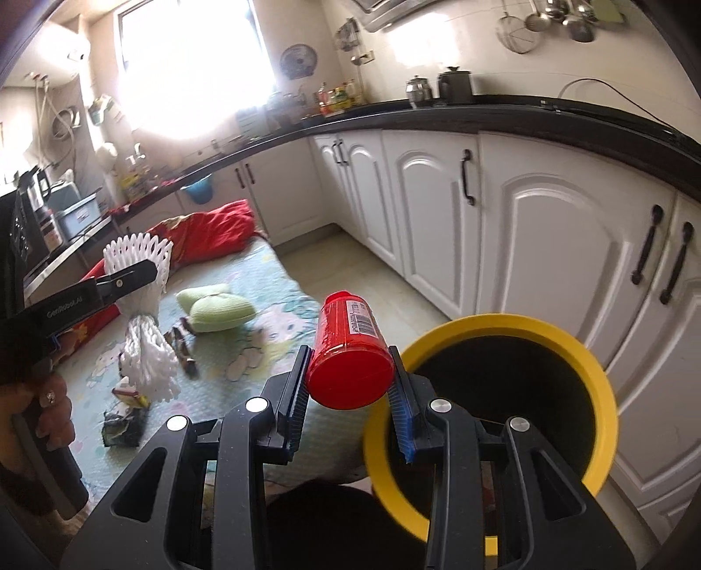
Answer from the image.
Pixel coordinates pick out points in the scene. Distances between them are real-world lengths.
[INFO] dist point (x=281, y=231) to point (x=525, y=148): 146.9 centimetres
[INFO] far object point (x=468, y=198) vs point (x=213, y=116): point (x=213, y=116)
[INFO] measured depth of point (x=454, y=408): 7.4 centimetres
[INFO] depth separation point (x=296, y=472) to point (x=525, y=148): 15.3 centimetres
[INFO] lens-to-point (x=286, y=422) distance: 7.4 centimetres
